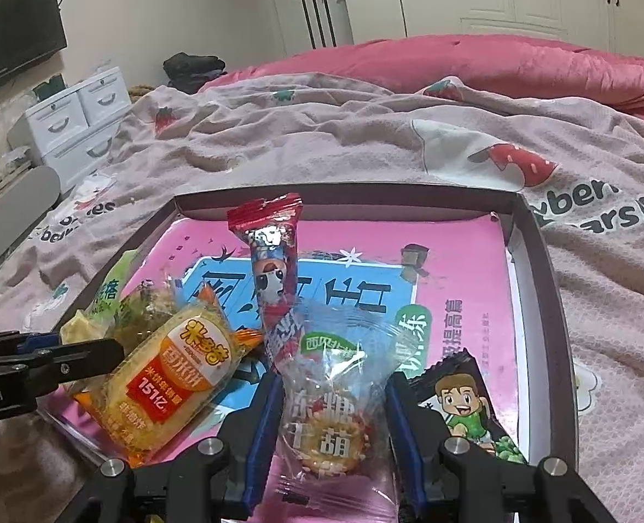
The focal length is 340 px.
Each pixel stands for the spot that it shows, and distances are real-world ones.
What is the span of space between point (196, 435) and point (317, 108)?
0.458 m

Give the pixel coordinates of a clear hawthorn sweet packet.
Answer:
(334, 405)

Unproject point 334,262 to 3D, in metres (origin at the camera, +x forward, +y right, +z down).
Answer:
(0.221, 0.008, 0.001)

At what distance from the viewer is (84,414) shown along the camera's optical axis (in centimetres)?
15.7

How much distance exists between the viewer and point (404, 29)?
195.7 centimetres

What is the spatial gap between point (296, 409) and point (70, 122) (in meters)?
1.545

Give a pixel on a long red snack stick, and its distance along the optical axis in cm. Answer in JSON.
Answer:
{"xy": [274, 274], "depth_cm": 14.3}

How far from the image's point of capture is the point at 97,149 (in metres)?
1.182

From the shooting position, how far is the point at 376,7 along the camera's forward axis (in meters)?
1.899

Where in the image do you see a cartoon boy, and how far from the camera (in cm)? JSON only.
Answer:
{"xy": [465, 405], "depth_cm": 11.2}

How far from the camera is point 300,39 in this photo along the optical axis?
108.82 inches

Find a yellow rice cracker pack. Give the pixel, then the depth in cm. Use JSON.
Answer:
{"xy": [175, 383], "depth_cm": 14.3}

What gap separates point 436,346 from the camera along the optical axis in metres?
0.156

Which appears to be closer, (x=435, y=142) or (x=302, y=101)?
(x=435, y=142)

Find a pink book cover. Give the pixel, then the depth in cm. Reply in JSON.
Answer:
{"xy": [460, 252], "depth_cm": 20.3}

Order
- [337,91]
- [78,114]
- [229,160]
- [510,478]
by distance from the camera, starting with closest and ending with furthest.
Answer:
[510,478] → [229,160] → [337,91] → [78,114]

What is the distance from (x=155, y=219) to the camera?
0.283m

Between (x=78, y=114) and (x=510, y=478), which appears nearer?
(x=510, y=478)

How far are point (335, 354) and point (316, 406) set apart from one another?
0.020 meters

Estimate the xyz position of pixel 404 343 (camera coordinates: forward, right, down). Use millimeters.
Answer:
(162, 42, 41)

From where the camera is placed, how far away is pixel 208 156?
409 mm

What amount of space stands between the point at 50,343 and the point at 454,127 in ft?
1.233
